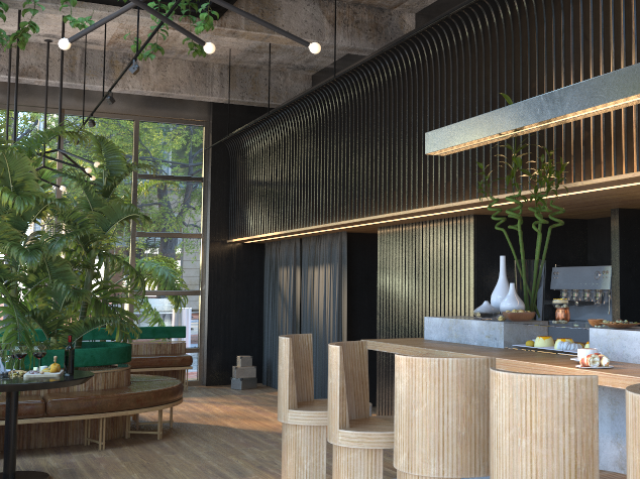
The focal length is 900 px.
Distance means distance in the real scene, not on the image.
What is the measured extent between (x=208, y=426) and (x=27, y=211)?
2714 mm

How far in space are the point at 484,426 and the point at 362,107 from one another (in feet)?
18.0

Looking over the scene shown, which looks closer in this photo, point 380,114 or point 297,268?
point 380,114

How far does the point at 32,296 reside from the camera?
9.52 m

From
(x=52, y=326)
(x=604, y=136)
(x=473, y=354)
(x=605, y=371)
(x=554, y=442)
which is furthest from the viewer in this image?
(x=52, y=326)

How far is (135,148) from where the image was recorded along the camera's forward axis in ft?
42.6

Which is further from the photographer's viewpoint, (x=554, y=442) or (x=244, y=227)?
(x=244, y=227)

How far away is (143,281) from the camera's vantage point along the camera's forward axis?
30.9 feet

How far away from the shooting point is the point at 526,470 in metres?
2.92

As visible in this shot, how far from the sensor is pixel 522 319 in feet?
16.6

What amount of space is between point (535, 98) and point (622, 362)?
159 cm

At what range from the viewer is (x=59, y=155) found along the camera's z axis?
41.5 feet

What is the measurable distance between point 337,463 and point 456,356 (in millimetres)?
862

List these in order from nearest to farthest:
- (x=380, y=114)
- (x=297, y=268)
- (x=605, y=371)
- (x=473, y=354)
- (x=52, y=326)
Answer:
(x=605, y=371), (x=473, y=354), (x=380, y=114), (x=52, y=326), (x=297, y=268)

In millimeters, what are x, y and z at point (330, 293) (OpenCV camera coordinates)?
(134, 638, 10636)

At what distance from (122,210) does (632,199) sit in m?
5.05

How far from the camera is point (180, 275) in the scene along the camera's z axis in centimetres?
1317

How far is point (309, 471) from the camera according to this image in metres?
5.10

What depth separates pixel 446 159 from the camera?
707 centimetres

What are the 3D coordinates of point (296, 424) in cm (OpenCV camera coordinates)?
(-12, 103, 510)

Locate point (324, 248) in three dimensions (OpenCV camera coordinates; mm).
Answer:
(63, 107, 10835)

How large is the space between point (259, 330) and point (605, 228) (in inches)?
260

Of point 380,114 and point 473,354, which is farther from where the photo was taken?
point 380,114
